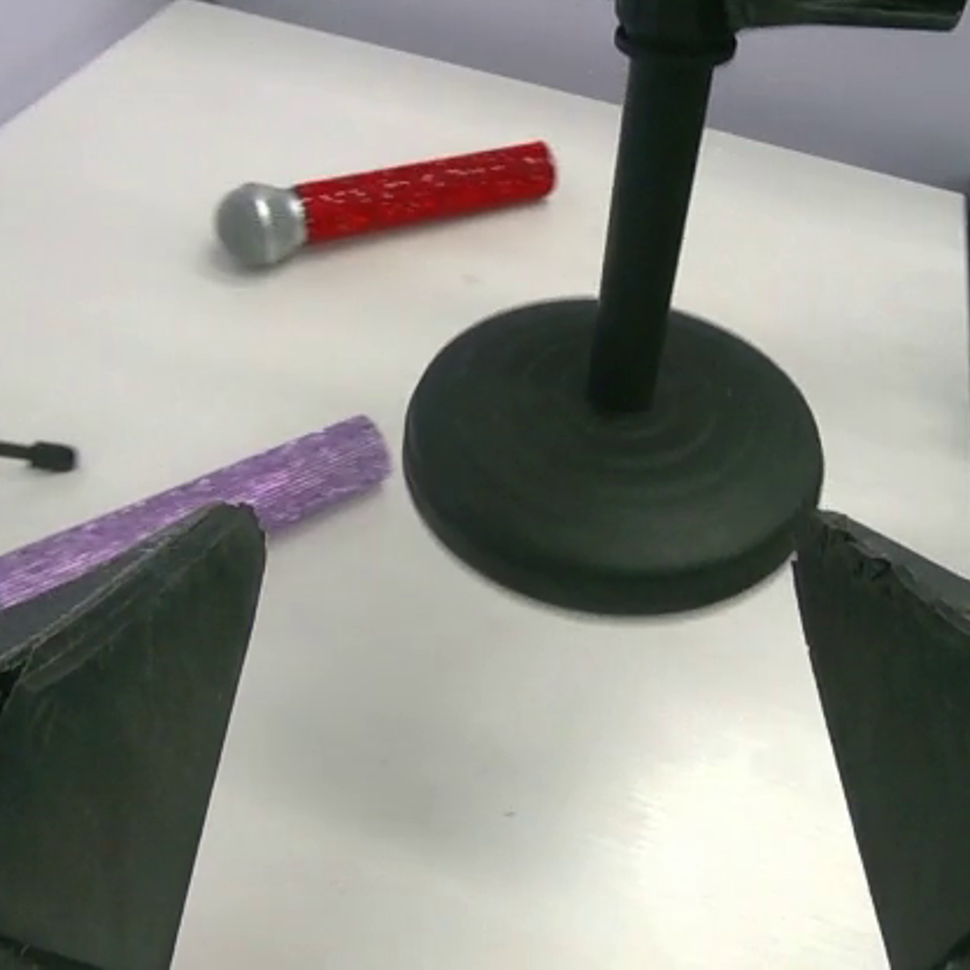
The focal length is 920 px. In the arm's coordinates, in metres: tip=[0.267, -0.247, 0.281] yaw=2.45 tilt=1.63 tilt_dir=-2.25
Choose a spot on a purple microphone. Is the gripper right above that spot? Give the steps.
Purple microphone: pixel (305, 475)
Spot straight below the gripper: (483, 947)
Gap right in the image ~ -0.095 m
Gap up in the image ~ 0.194 m
Image right, in the arm's axes = (cos(yaw), sin(yaw)) = (cos(2.45), sin(2.45)) = (-0.770, 0.638)
Image up, in the arm's axes = (-sin(yaw), cos(yaw)) = (-0.638, -0.770)
Move = gap right * image right + gap up * image up = -0.095 * (-0.770, 0.638) + 0.194 * (-0.638, -0.770) = (-0.051, -0.210) m
Target = tip + move = (0.267, -0.247) + (-0.051, -0.210) = (0.216, -0.457) m
Length of the move = sqrt((-0.051)**2 + (-0.210)**2) = 0.216 m
Lined up (within 0.02 m)? 0.216 >= 0.02, so no
